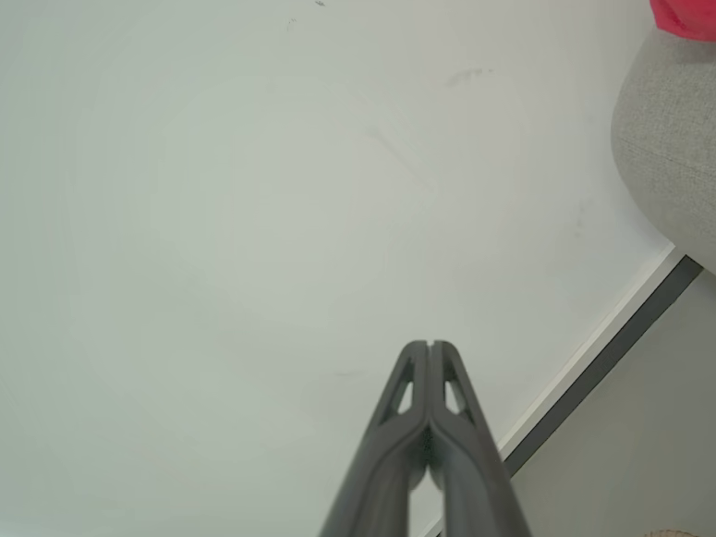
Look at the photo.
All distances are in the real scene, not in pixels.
From pixel (270,70) to pixel (525,42) it is 10.9in.
The camera sees pixel (270,70) at a depth of 20.8in.
Of the two, pixel (580,365) and pixel (377,61), the farther is pixel (580,365).
The real-world distance between pixel (172,225) and pixel (580,365) is approximately 23.9in.
Measured from the camera, pixel (406,158) is 21.9in away.
